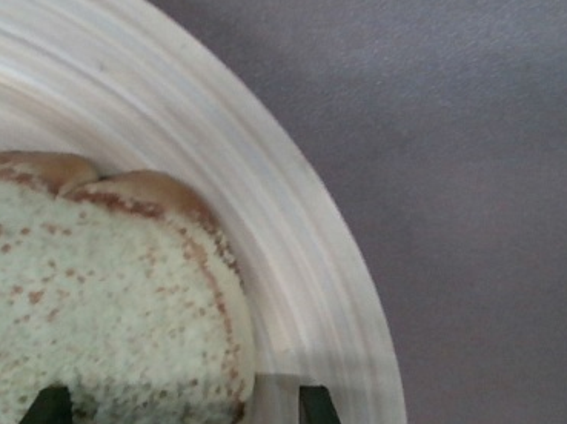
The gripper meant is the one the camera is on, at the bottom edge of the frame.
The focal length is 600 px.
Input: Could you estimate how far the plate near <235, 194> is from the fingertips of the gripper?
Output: About 2.5 in.
